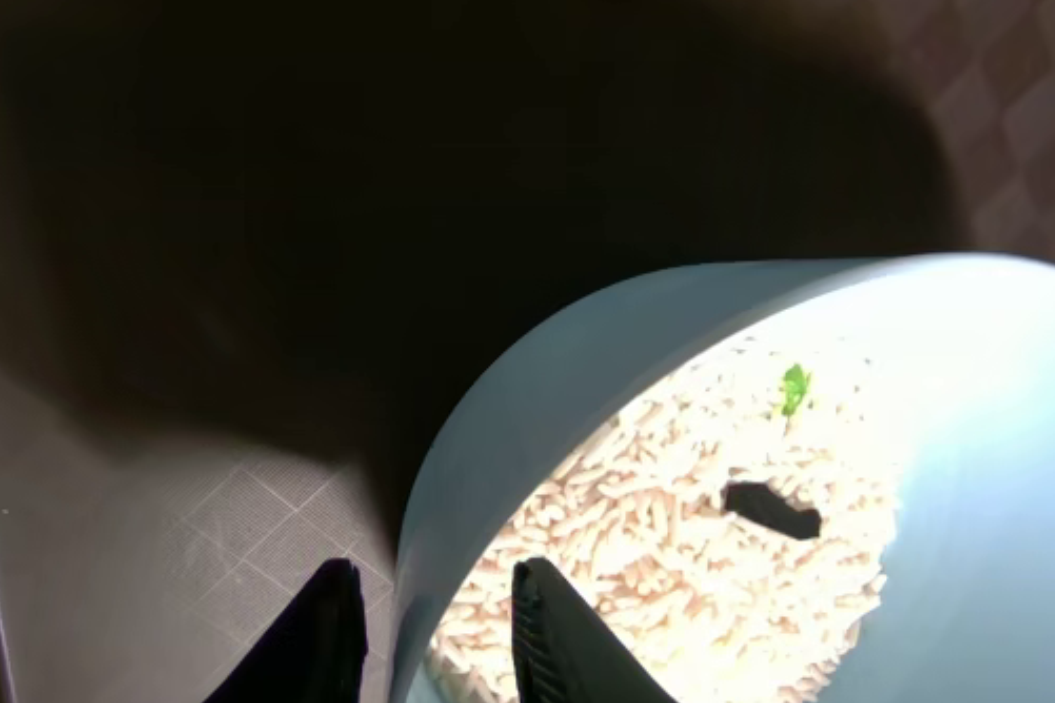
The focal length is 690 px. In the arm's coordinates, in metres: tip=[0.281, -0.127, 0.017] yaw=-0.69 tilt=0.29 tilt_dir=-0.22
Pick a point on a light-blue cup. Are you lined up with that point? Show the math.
Light-blue cup: at (976, 655)
Spot straight below the gripper: (404, 525)
Offset right in the image: about 0.095 m
Offset up in the image: about -0.024 m
Image right, in the arm's axes = (cos(yaw), sin(yaw)) = (cos(-0.69), sin(-0.69)) = (0.771, -0.637)
Image up, in the arm's axes = (-sin(yaw), cos(yaw)) = (0.637, 0.771)
Move = offset right * image right + offset up * image up = 0.095 * (0.771, -0.637) + (-0.024) * (0.637, 0.771) = (0.058, -0.079) m
New position = tip + move = (0.281, -0.127) + (0.058, -0.079) = (0.339, -0.206) m
Length of the move = sqrt(0.058^2 + (-0.079)^2) = 0.098 m
Lined up (within 0.02 m)? 0.098 >= 0.02, so no
